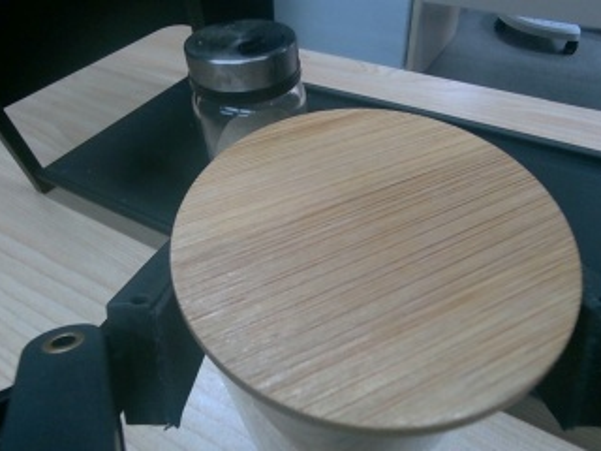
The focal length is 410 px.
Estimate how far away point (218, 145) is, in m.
0.20
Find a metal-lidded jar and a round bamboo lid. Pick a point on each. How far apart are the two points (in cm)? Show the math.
Metal-lidded jar: pixel (243, 79), depth ≈ 17.8 cm
Round bamboo lid: pixel (376, 258), depth ≈ 6.9 cm
Offset across the image ≈ 8.1 cm
Depth offset = 17.8 - 6.9 = 10.9 cm
Distance = √(offset across the image² + depth offset²) = √(8.1² + 10.9²) = 13.6 cm
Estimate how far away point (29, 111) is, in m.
0.38
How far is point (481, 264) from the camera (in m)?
0.07
